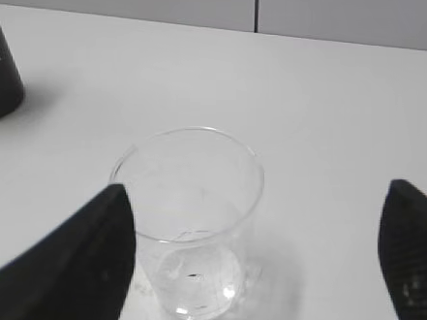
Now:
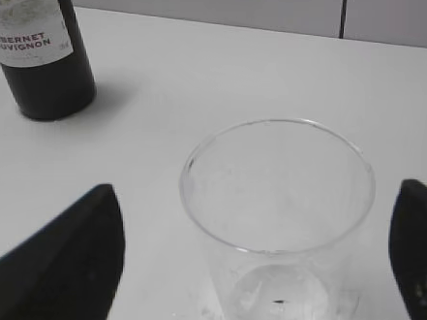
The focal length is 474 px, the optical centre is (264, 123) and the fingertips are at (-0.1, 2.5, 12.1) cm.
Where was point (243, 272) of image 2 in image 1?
[165, 256]
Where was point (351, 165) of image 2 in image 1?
[247, 165]
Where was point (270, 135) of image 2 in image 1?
[185, 142]
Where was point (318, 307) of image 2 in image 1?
[226, 276]
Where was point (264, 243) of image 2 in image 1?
[186, 224]
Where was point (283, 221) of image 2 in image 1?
[200, 205]
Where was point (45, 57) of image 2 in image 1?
out of view
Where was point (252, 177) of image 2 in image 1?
[171, 174]
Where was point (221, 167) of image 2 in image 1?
[144, 169]
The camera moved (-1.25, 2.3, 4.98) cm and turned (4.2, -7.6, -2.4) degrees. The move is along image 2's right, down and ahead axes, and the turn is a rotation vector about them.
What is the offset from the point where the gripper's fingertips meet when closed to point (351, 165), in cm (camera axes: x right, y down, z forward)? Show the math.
Match in image 1: (247, 165)
Lens distortion: small
Without the rotation = (247, 165) rotated by (-4.2, 7.6, 2.4) degrees = (308, 201)
Shift in x = 308 − 351 = -43 px
Pixels from centre = 308 − 264 = 44 px
Depth = (focal length × move right − pixels from centre × move ahead) / shift = (474 × (-1.25) − 44 × 4.98) / (-43) = (-592.5 − 219.12) / (-43) = -811.62 / (-43) = 18.9 cm
Right of the camera = (x − centre x) × depth / focal length = (351 − 264) × 18.9 / 474 = 3.5 cm
Down from the camera = (y − centre y) × depth / focal length = (165 − 123) × 18.9 / 474 = 1.7 cm
Offset = (right, down, depth) − fingertips = (3.5, 1.7, 18.9) − (-0.1, 2.5, 12.1) = (3.6, -0.8, 6.8) cm
Would the fingertips close on that exact spot? no
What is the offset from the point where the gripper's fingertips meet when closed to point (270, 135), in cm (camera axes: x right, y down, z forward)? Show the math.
Match in image 1: (185, 142)
Lens distortion: small
Without the rotation = (185, 142) rotated by (-4.2, 7.6, 2.4) degrees = (247, 175)
Shift in y = 175 − 135 = 40 px
Pixels from centre = 175 − 123 = 52 px
Depth = (focal length × move down − pixels from centre × move ahead) / shift = (474 × 2.3 − 52 × 4.98) / 40 = (1090.2 − 258.96) / 40 = 831.24 / 40 = 20.8 cm
Right of the camera = (x − centre x) × depth / focal length = (270 − 264) × 20.8 / 474 = 0.3 cm
Down from the camera = (y − centre y) × depth / focal length = (135 − 123) × 20.8 / 474 = 0.5 cm
Offset = (right, down, depth) − fingertips = (0.3, 0.5, 20.8) − (-0.1, 2.5, 12.1) = (0.4, -2.0, 8.7) cm
Would the fingertips close on that exact spot? no
